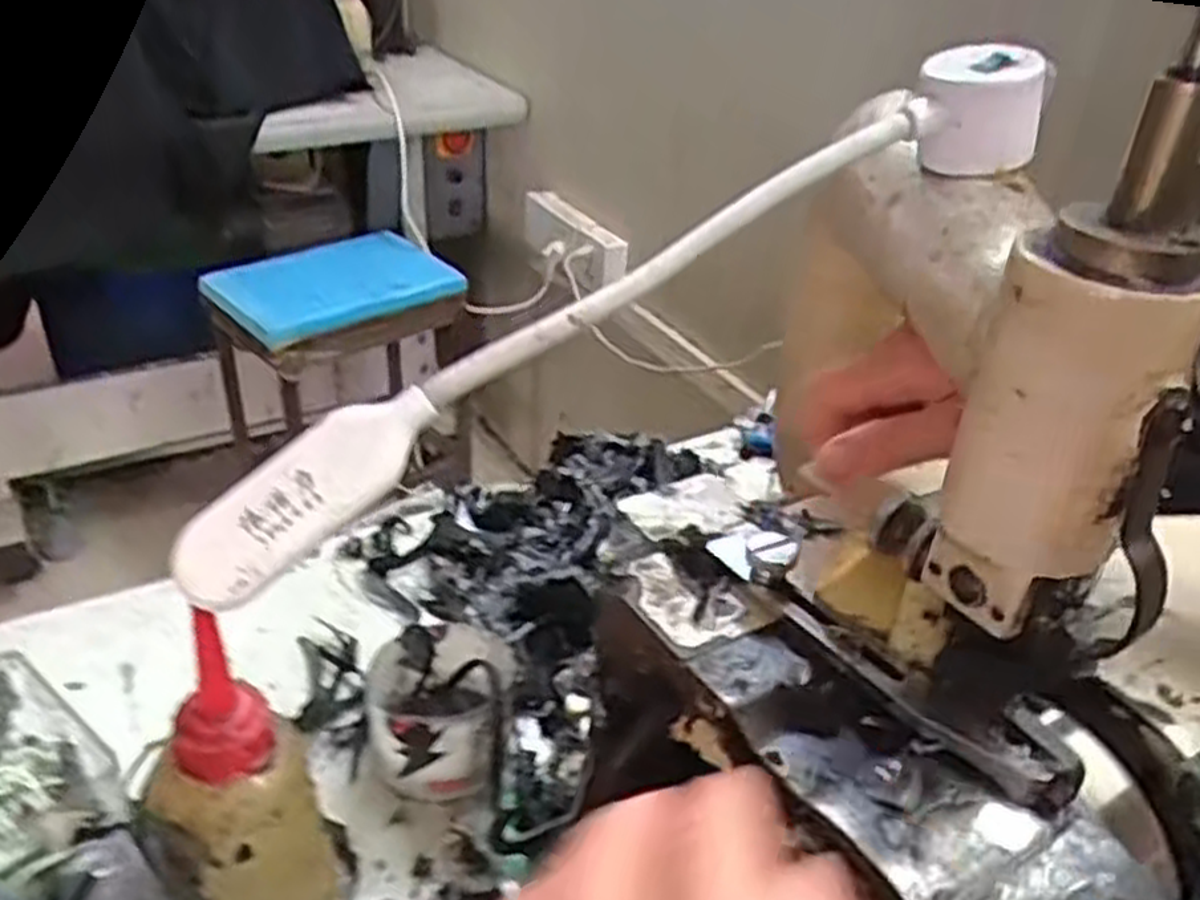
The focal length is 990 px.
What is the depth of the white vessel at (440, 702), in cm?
47.0
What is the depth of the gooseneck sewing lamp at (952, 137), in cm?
30.4
